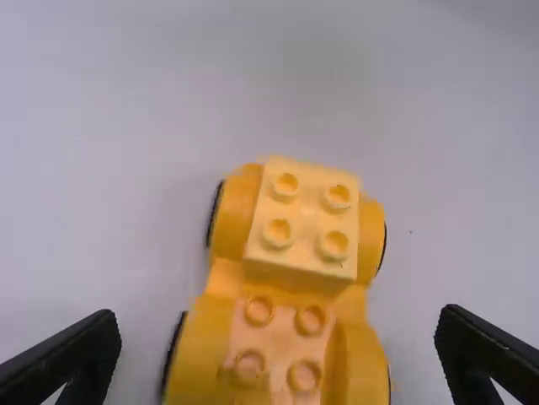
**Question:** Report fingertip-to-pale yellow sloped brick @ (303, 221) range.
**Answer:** 1.2 inches

